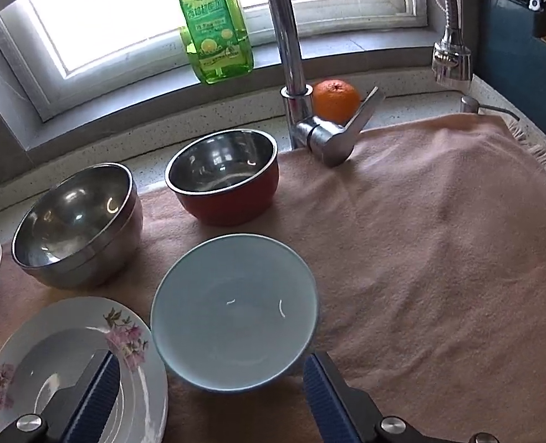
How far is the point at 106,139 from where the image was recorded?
52.3 cm

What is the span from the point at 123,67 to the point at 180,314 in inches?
20.47

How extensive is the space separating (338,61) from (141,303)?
0.476 meters

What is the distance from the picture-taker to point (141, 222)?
0.331 metres

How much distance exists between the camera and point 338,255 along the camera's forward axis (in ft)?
0.982

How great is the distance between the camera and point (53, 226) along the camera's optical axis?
1.130ft

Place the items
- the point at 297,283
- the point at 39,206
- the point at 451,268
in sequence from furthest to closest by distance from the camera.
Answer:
the point at 39,206 → the point at 451,268 → the point at 297,283

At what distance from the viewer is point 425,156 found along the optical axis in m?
0.371

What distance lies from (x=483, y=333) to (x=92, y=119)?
1.984 ft

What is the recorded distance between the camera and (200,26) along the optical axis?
0.421 meters

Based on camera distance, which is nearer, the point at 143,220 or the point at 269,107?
the point at 143,220

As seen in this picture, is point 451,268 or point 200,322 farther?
point 451,268

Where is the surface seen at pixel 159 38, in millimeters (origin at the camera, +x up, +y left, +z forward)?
(350, 192, 549)

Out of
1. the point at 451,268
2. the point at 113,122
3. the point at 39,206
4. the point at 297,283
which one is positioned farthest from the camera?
the point at 113,122

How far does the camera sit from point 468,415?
0.193 metres

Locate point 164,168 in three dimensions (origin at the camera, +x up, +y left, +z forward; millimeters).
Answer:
(84, 164, 505)

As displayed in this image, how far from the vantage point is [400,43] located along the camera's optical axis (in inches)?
20.86

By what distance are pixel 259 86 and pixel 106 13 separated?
32.6 cm

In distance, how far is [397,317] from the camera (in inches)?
10.00

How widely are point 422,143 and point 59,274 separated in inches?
16.92

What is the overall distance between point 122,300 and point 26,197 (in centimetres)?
44.1

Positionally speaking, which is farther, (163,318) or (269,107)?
(269,107)

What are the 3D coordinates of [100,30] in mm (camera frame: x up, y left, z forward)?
(379, 303, 518)
